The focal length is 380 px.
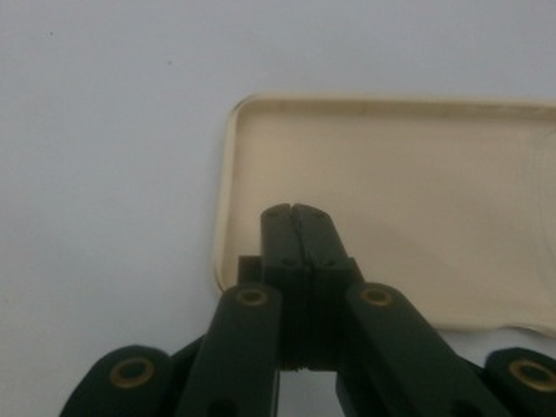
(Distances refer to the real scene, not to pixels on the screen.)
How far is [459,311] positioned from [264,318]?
89 mm

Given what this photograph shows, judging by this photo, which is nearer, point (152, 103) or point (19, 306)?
point (19, 306)

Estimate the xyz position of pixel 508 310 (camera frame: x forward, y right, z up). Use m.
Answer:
(0.124, 0.073, -0.032)

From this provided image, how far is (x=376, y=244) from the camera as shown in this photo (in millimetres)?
133

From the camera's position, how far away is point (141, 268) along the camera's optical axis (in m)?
0.133

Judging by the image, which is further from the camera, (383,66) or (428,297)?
(383,66)

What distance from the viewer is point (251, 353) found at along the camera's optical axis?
54 millimetres

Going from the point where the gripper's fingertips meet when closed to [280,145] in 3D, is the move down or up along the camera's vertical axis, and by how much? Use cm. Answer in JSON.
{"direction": "up", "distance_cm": 3.1}

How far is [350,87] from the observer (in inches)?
6.00

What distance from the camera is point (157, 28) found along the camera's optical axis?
0.163 metres

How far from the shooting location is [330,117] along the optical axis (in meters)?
0.148

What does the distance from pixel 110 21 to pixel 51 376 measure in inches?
5.77

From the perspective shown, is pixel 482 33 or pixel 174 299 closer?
pixel 174 299

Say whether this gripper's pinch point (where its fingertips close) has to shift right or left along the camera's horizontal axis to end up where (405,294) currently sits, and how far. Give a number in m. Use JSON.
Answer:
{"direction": "right", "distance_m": 0.040}

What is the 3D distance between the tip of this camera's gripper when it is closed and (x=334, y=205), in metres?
0.031

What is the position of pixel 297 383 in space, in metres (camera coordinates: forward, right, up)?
(0.111, 0.006, -0.051)

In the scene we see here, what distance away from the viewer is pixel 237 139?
0.146 m

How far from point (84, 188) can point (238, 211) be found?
61 millimetres

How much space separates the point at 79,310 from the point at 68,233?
29 mm

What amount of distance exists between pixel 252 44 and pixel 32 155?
101 mm

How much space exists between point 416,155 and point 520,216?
1.58 inches

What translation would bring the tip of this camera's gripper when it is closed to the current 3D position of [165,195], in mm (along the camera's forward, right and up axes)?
(28, -45, 11)

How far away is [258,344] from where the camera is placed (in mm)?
56

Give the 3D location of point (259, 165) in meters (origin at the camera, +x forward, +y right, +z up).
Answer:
(0.143, -0.007, 0.016)

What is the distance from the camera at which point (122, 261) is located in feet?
0.438
